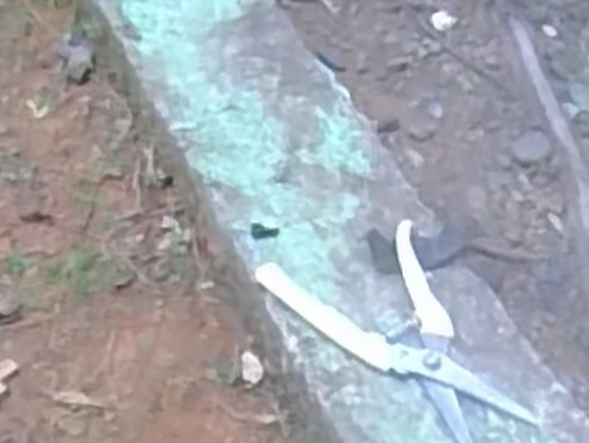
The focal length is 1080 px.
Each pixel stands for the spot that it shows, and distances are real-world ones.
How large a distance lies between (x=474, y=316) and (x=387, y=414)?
0.103 metres

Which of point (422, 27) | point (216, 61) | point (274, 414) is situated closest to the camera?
point (274, 414)

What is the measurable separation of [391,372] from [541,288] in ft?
2.300

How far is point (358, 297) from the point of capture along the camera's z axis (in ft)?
2.256

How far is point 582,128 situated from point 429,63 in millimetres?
249

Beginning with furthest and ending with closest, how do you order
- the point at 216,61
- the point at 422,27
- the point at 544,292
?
the point at 422,27
the point at 544,292
the point at 216,61

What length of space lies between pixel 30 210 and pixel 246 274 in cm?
18.7

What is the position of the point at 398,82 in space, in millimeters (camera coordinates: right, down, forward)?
(151, -202, 1594)

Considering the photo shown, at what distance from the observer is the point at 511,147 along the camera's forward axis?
1.476m

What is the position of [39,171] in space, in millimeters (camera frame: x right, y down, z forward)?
(-193, -38, 813)

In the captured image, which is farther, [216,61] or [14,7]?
[14,7]

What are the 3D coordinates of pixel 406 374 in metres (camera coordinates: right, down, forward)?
(0.067, 0.091, 0.642)

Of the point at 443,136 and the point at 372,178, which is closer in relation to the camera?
the point at 372,178

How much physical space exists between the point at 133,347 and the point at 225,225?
10.2 cm

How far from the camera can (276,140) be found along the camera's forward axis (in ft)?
2.595

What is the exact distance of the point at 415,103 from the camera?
1.545 metres

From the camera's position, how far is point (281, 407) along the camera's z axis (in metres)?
0.660

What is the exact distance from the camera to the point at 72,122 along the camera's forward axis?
0.850 metres

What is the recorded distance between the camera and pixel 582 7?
176.0 cm

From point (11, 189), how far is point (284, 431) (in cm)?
29.6

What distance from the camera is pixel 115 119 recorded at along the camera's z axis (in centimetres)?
84.6

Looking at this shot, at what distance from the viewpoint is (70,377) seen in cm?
67.6

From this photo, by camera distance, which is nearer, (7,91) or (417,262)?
(417,262)
